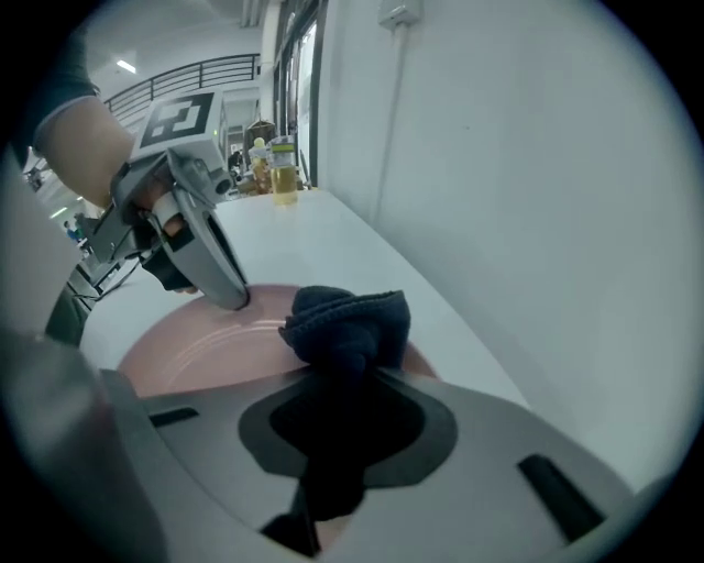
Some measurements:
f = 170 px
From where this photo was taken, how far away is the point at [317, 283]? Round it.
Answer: 0.22m
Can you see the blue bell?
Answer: nope
